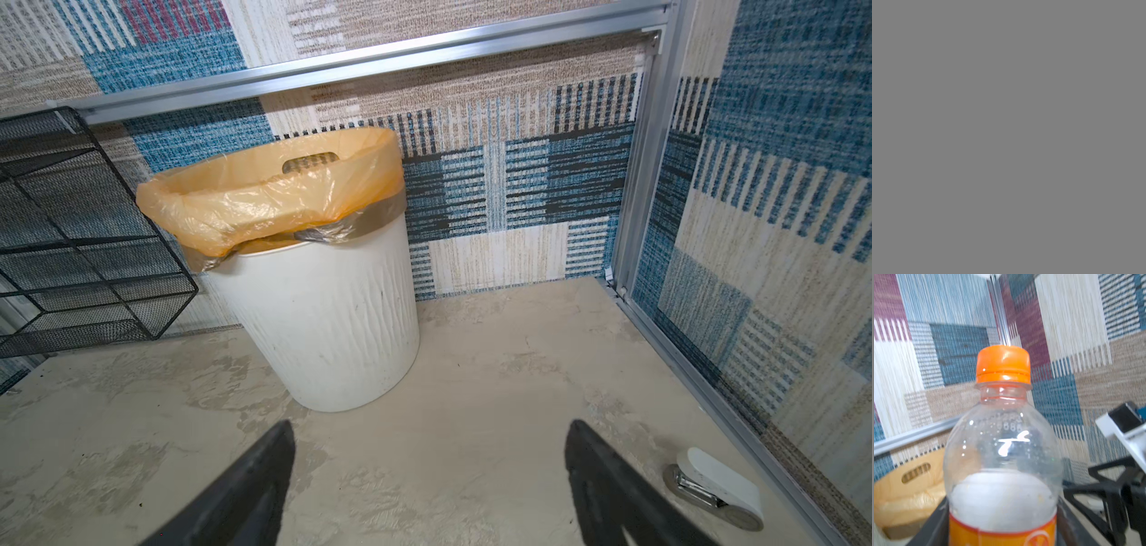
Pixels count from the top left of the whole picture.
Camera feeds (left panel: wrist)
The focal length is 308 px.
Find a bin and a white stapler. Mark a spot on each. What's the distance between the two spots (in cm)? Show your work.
Bin: at (321, 321), depth ≈ 33.2 cm
White stapler: at (716, 492), depth ≈ 26.6 cm
Gap across the image ≈ 38.8 cm
Depth gap = 33.2 - 26.6 = 6.6 cm
Total distance = √(gap across the image² + depth gap²) = √(38.8² + 6.6²) = 39.4 cm
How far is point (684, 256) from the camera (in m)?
0.44
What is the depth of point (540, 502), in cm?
30.6
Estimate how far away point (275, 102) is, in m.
0.45
